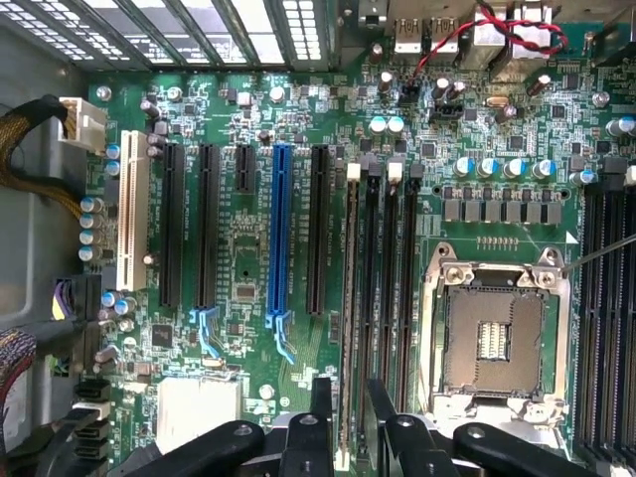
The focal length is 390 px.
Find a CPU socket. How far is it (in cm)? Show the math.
Position in the image: (494, 333)
Edge pixels: (420, 341), (567, 348)
Size in pixels = √((567 − 420)² + (348 − 341)²) = 147 px
Physical size ≈ 7.8 cm
Distance from the camera = focal length × physical size ÷ size in pixels = 390 × 7.8 ÷ 147 = 20.7 cm
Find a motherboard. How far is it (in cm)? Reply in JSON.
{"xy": [238, 258], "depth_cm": 22.0}
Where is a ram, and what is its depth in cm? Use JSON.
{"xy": [350, 299], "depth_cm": 21.3}
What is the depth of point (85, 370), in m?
0.22
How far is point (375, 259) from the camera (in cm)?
21.2
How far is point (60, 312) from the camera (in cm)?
18.7
